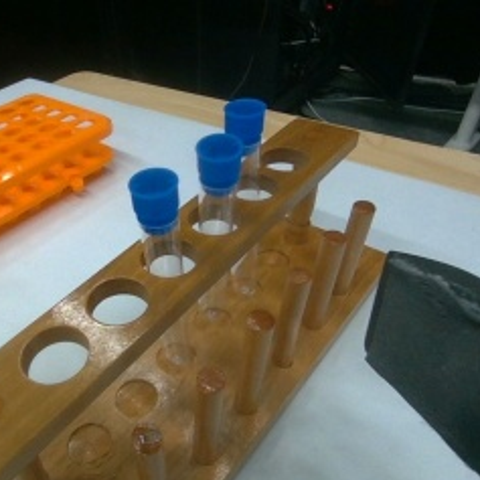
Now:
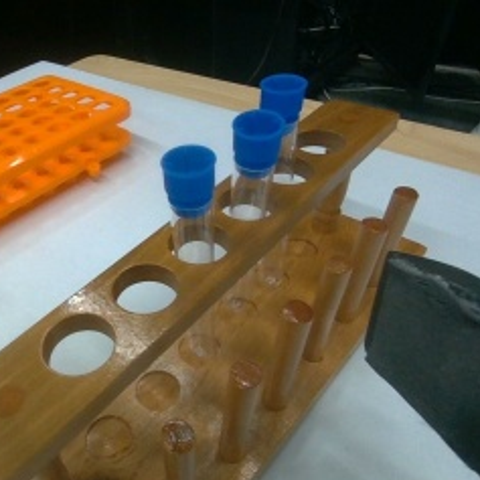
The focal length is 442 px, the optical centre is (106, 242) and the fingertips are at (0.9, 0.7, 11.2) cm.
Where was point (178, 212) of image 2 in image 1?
[147, 230]
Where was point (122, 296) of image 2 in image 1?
[97, 309]
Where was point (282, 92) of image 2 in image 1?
[244, 116]
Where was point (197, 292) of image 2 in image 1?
[166, 304]
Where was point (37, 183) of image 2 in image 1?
[22, 199]
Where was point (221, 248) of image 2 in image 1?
[191, 261]
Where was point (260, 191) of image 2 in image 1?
[225, 207]
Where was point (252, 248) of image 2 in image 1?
[219, 261]
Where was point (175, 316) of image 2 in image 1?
[145, 327]
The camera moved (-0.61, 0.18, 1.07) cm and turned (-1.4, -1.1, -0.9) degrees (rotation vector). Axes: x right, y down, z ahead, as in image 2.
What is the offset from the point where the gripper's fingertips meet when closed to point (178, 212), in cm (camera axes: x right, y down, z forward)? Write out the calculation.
Same point in image 1: (147, 230)
Lens distortion: small
With the camera's turn undone = (147, 230) rotated by (1.4, 1.1, 0.9) degrees = (156, 220)
Disparity in x = 156 - 178 = -22 px
Pixels from centre = 156 - 106 = 50 px
Depth = (focal length * move right - pixels from centre * move ahead) / disparity = (442 * (-0.61) - 50 * 1.07) / (-22) = (-269.62 - 53.5) / (-22) = -323.12 / (-22) = 14.7 cm
Right of the camera = (x - centre x) * depth / focal length = (178 - 106) * 14.7 / 442 = 2.4 cm
Down from the camera = (y - centre y) * depth / focal length = (212 - 242) * 14.7 / 442 = -1.0 cm
Offset = (right, down, depth) - fingertips = (2.4, -1.0, 14.7) - (0.9, 0.7, 11.2) = (1.5, -1.7, 3.5) cm
Between the fingers? no
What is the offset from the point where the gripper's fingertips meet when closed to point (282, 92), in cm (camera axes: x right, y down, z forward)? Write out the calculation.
Same point in image 1: (244, 116)
Lens distortion: small
With the camera's turn undone = (244, 116) rotated by (1.4, 1.1, 0.9) degrees = (256, 106)
Disparity in x = 256 - 282 = -26 px
Pixels from centre = 256 - 106 = 150 px
Depth = (focal length * move right - pixels from centre * move ahead) / disparity = (442 * (-0.61) - 150 * 1.07) / (-26) = (-269.62 - 160.5) / (-26) = -430.12 / (-26) = 16.5 cm
Right of the camera = (x - centre x) * depth / focal length = (282 - 106) * 16.5 / 442 = 6.6 cm
Down from the camera = (y - centre y) * depth / focal length = (92 - 242) * 16.5 / 442 = -5.6 cm
Offset = (right, down, depth) - fingertips = (6.6, -5.6, 16.5) - (0.9, 0.7, 11.2) = (5.7, -6.3, 5.3) cm
Between the fingers? no
